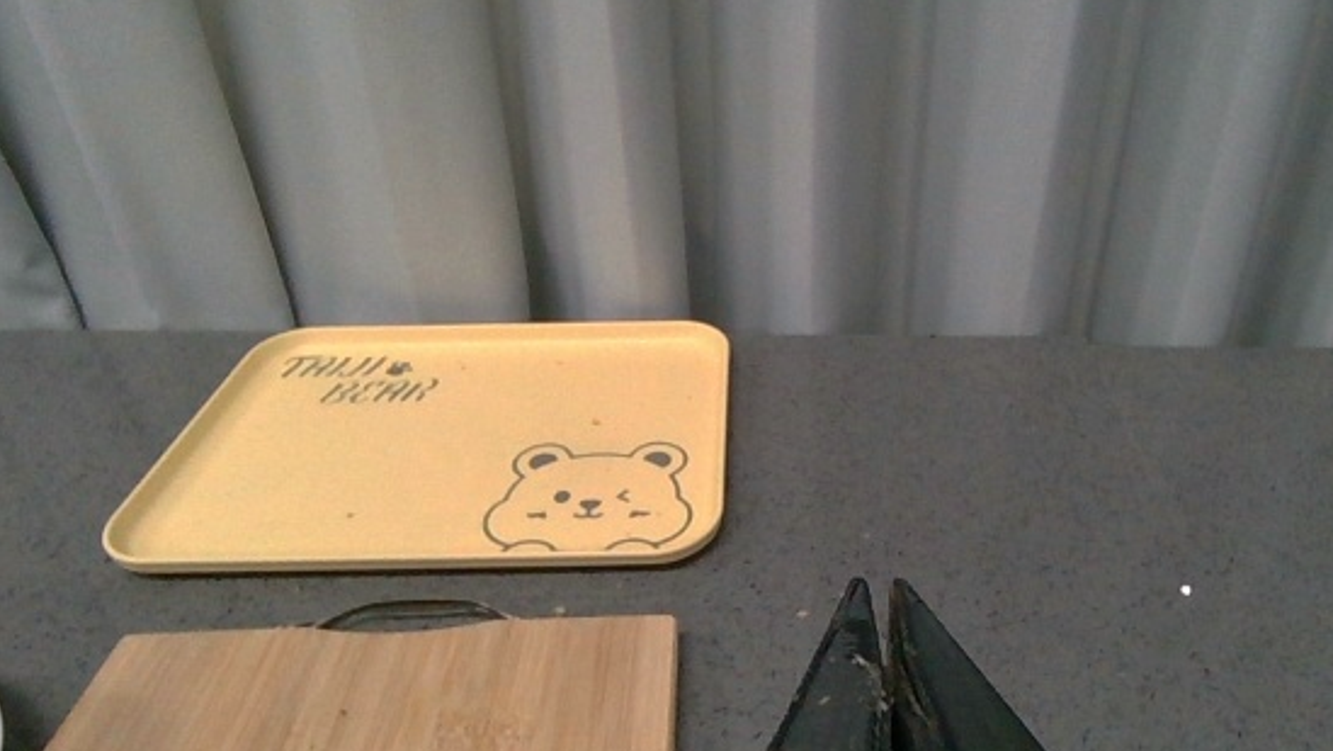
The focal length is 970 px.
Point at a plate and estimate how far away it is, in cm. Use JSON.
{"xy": [467, 448], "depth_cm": 55.7}
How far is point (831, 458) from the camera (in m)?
0.552
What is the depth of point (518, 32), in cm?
58.4
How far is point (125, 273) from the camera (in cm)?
65.1
